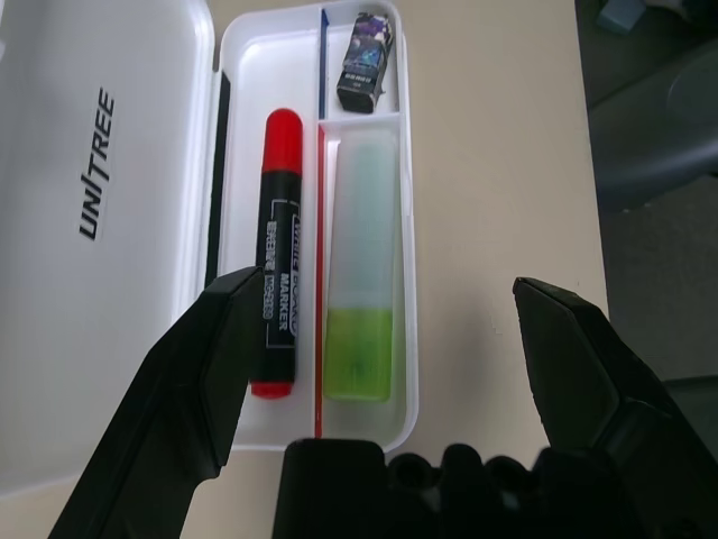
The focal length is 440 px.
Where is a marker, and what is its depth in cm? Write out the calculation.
Pixel: (279, 258)
Edges: (272, 398), (284, 108)
Size in pixels = √((284 − 272)² + (398 − 108)²) = 290 px
Physical size ≈ 12.4 cm
Depth = focal length × physical size / size in pixels = 440 × 12.4 / 290 = 18.8 cm
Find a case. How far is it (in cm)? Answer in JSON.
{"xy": [413, 336], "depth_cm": 17.4}
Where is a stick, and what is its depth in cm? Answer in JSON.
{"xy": [361, 258], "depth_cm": 18.0}
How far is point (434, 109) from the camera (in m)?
0.20
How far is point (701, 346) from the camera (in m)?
0.82
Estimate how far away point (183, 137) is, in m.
0.19
